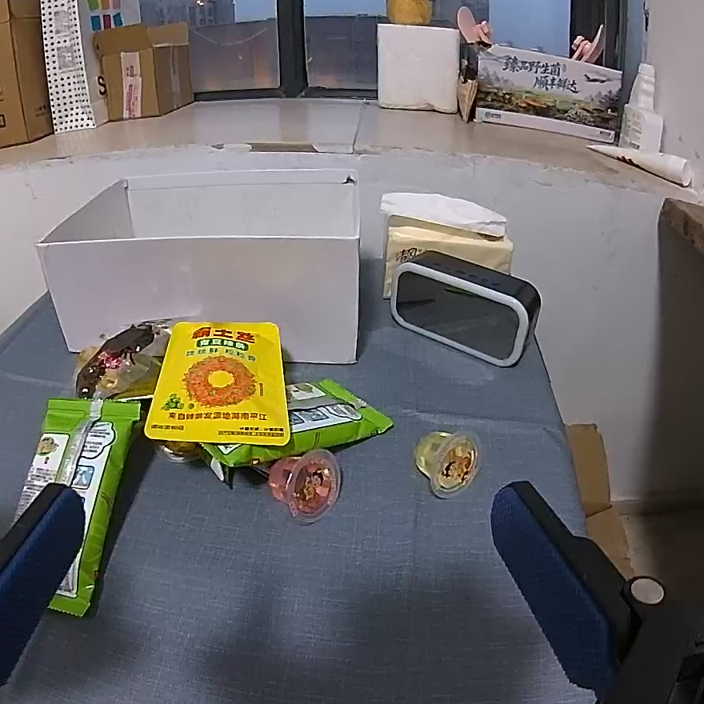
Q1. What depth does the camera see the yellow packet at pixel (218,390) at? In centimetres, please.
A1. ~31.5 centimetres

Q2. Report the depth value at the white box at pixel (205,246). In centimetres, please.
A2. ~37.7 centimetres

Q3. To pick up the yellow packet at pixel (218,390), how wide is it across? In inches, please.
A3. ~3.3 inches

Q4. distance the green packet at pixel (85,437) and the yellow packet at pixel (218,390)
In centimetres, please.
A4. ~9.7 centimetres

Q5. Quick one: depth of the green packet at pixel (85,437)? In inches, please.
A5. ~12.1 inches

